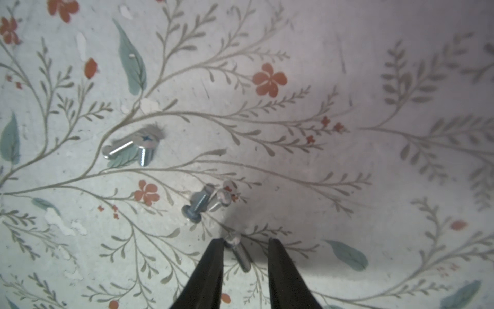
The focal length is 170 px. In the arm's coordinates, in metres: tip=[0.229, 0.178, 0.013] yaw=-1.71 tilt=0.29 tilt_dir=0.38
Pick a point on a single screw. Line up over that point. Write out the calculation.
Single screw: pixel (239, 253)
Spot straight below the gripper: (247, 242)
Offset right in the picture ≈ -0.005 m
Offset up in the picture ≈ -0.007 m
Picture right, in the arm's axes = (cos(yaw), sin(yaw)) = (cos(-1.71), sin(-1.71)) = (-0.139, -0.990)
Picture up, in the arm's axes = (-sin(yaw), cos(yaw)) = (0.990, -0.139)
Move = offset right · picture right + offset up · picture up = -0.005 · (-0.139, -0.990) + (-0.007) · (0.990, -0.139) = (-0.006, 0.006) m
New position = tip + move = (0.229, 0.178) + (-0.006, 0.006) = (0.223, 0.184) m
Length of the move = √((-0.006)² + 0.006²) = 0.008 m
Already lined up (within 0.02 m)? 0.008 < 0.02, so yes
